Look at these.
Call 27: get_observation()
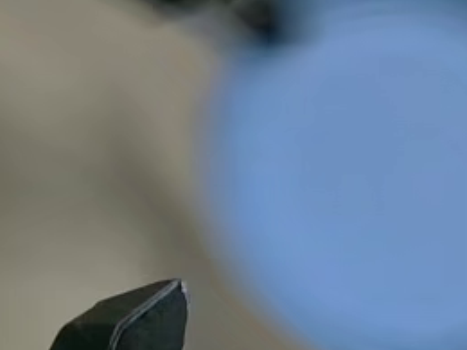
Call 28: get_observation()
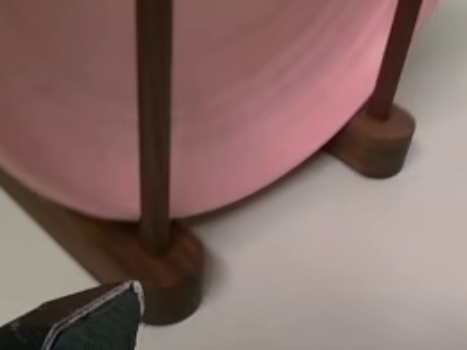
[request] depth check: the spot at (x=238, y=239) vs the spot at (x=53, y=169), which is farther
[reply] The spot at (x=238, y=239)
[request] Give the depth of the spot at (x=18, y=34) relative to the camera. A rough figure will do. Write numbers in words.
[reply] Seventeen centimetres
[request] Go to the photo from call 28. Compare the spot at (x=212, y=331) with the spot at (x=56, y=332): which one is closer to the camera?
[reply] The spot at (x=56, y=332)
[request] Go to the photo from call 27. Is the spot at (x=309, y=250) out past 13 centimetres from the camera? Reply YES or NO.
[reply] YES
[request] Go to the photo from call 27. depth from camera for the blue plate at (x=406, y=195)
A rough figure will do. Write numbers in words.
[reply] Thirty centimetres
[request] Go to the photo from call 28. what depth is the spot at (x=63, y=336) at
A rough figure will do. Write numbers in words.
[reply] Eight centimetres
